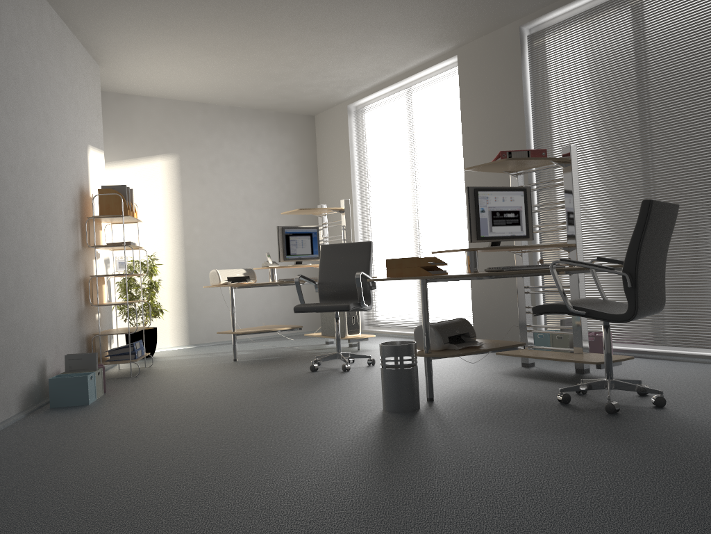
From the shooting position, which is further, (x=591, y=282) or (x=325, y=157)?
(x=325, y=157)

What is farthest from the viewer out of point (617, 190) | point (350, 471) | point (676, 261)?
point (617, 190)

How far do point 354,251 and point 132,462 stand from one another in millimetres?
3020

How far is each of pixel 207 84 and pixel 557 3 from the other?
379cm

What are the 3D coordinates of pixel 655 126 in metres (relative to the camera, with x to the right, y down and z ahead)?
(2.27, -1.06, 4.66)

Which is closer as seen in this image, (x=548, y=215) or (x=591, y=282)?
(x=591, y=282)

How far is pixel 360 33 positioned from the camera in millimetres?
5717

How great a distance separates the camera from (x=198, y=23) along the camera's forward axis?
5288mm

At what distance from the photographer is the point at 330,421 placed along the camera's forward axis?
3237 millimetres

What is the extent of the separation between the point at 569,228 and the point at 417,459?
7.79 ft

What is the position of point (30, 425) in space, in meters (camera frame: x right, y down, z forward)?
(-1.88, 0.91, 3.57)

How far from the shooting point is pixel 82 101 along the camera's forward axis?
552cm

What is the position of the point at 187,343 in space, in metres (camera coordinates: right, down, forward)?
(-2.02, 0.92, 7.39)

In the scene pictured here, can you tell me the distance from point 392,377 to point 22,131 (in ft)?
9.67

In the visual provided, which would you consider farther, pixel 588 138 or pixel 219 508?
pixel 588 138

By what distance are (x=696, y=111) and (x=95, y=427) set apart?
14.7ft

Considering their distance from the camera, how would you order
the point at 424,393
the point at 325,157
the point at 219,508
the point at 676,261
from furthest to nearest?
the point at 325,157, the point at 676,261, the point at 424,393, the point at 219,508

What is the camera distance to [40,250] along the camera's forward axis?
4312 millimetres

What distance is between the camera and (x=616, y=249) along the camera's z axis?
16.3 feet

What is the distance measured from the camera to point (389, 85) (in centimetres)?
717

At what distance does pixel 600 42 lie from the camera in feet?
16.4

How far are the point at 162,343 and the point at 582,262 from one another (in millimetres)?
5417

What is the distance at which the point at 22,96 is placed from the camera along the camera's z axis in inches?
163
